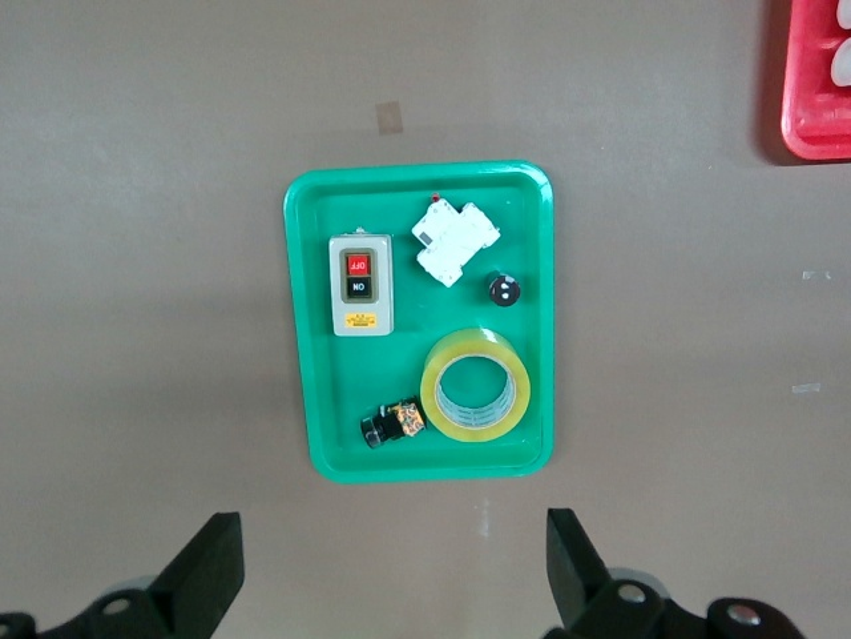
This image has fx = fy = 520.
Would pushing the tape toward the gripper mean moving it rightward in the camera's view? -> no
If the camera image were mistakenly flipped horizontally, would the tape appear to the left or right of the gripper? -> left
